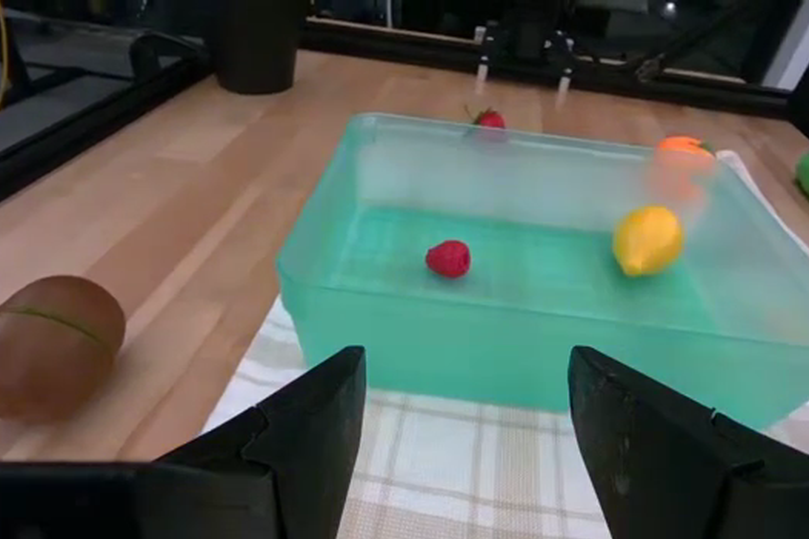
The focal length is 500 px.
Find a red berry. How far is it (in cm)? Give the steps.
Position in the image: (448, 256)
Edge pixels: (426, 259), (469, 259)
Span in the image = 469 - 426 = 43 px
True span ~ 2.7 cm
Depth = focal length * true span / span in the image = 500 * 2.7 / 43 = 31.4 cm
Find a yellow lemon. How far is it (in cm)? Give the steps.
Position in the image: (646, 247)
Edge pixels: (615, 251), (682, 229)
Span in the image = sqrt((682 - 615)**2 + (251 - 229)**2) = 71 px
True span ~ 4.4 cm
Depth = focal length * true span / span in the image = 500 * 4.4 / 71 = 31.0 cm
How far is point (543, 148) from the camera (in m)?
0.35
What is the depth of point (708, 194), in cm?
34.2
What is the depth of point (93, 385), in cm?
21.6
